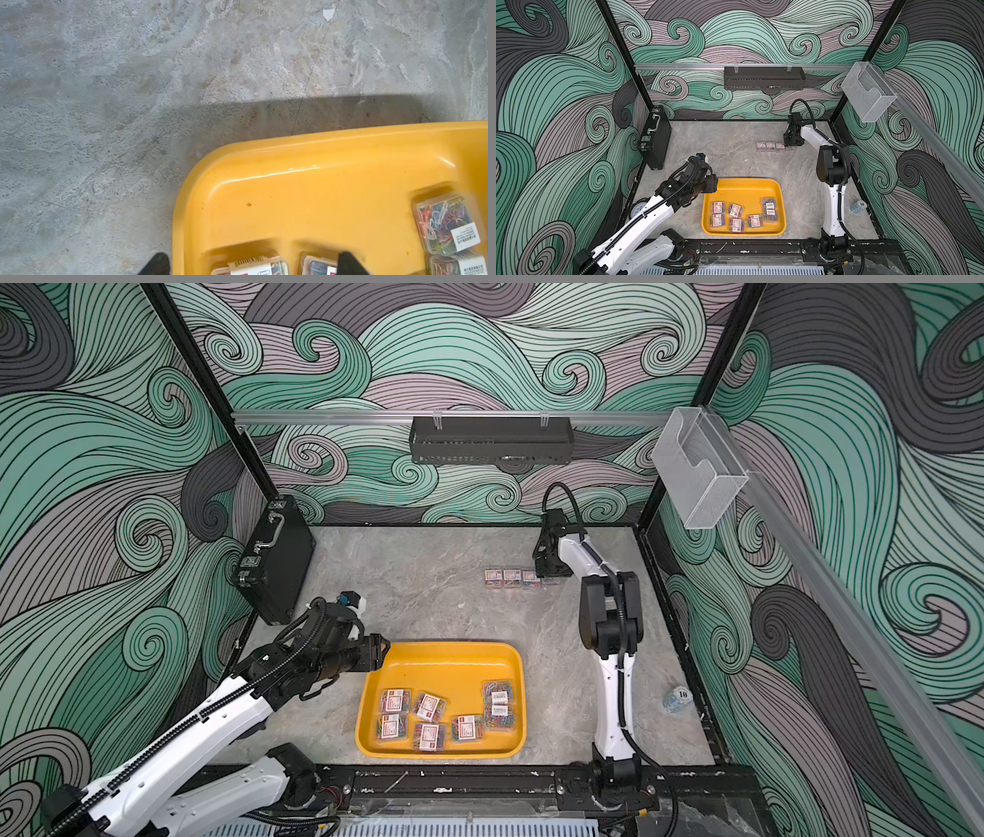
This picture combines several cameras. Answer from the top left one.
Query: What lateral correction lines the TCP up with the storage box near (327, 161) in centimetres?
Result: right 8.0
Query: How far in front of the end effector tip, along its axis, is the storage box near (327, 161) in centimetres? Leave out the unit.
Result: 16.2
